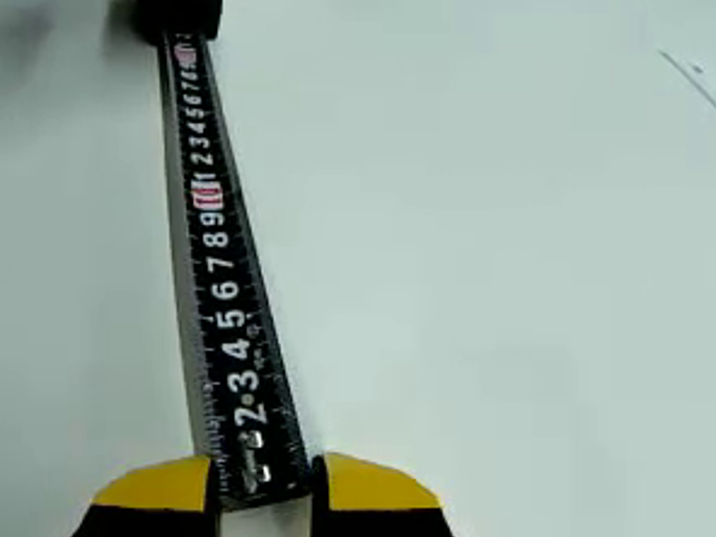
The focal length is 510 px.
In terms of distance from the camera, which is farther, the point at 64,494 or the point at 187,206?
the point at 187,206

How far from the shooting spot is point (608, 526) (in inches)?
5.32

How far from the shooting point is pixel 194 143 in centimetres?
18.4

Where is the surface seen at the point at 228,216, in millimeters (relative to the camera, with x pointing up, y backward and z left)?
(17, -167, 43)

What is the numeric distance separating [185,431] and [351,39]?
0.723ft

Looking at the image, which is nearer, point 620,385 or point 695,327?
point 620,385

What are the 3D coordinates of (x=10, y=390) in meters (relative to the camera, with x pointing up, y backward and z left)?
(-0.041, -0.127, 0.102)

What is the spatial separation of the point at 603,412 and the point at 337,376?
9.3 centimetres

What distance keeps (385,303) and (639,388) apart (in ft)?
0.333

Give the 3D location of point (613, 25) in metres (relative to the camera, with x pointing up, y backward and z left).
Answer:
(0.188, -0.351, -0.220)

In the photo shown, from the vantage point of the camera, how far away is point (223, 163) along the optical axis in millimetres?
182

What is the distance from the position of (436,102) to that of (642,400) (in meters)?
0.163

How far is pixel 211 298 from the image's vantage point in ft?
0.473

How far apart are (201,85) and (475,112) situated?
0.430ft

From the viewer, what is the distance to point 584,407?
158 millimetres

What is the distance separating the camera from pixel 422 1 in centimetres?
30.7

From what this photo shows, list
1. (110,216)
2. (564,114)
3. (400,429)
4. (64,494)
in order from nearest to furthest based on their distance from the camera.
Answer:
(64,494)
(400,429)
(110,216)
(564,114)

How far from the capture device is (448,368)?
0.522 feet

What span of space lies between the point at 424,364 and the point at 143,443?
0.087 metres

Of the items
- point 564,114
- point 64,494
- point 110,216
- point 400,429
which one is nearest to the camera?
point 64,494

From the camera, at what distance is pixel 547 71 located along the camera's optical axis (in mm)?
278

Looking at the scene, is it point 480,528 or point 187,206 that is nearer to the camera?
point 480,528

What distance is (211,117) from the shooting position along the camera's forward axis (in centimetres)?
19.6
